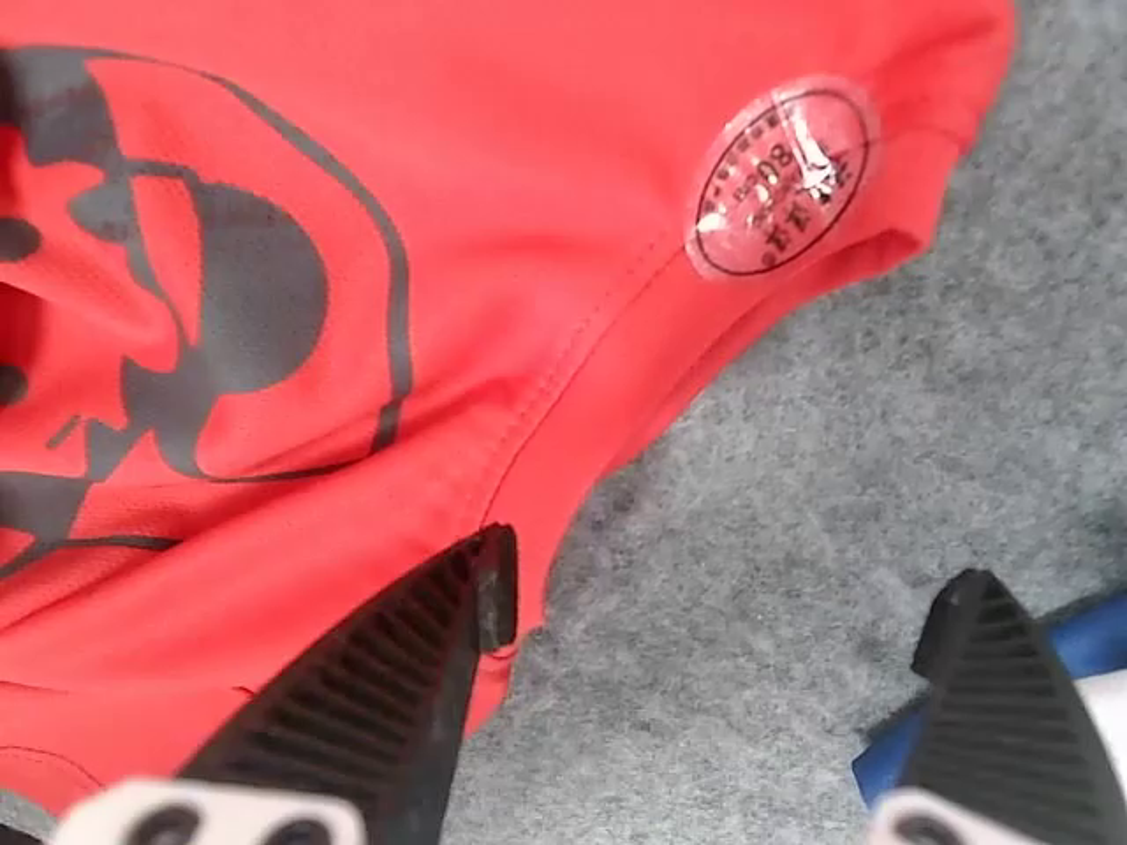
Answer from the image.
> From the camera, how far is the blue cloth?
17.8 centimeters
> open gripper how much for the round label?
2.5 centimeters
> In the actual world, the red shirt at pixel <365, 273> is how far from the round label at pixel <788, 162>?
7.8 centimeters
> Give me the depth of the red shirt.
14.7 centimeters
